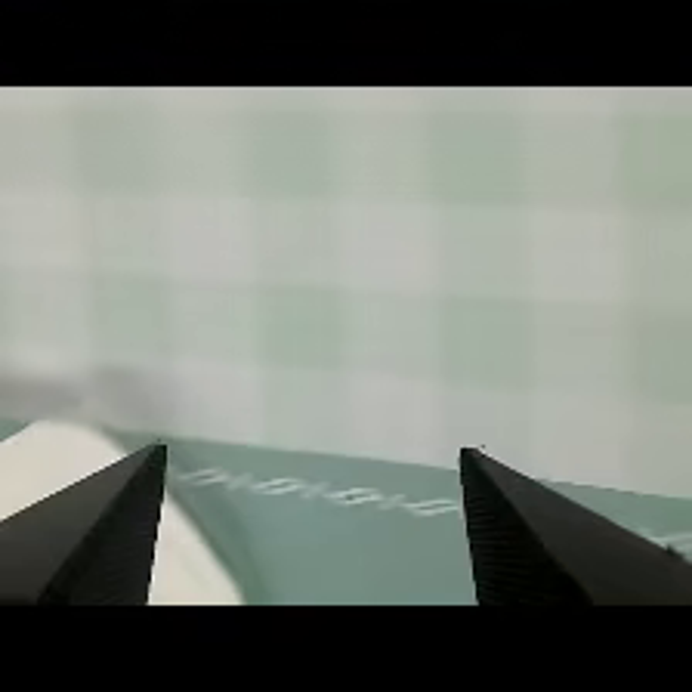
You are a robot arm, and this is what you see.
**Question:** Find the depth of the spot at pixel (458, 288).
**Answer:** Approx. 316 mm

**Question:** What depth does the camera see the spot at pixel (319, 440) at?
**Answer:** Approx. 332 mm

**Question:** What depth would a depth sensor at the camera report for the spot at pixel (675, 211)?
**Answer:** Approx. 300 mm

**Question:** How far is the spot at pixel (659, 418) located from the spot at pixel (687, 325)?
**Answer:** Approx. 40 mm

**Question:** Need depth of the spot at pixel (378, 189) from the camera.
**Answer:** Approx. 316 mm

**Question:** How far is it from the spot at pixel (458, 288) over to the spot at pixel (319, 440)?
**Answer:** Approx. 90 mm

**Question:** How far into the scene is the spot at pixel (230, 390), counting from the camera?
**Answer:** Approx. 338 mm

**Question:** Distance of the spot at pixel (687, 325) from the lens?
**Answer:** Approx. 303 mm

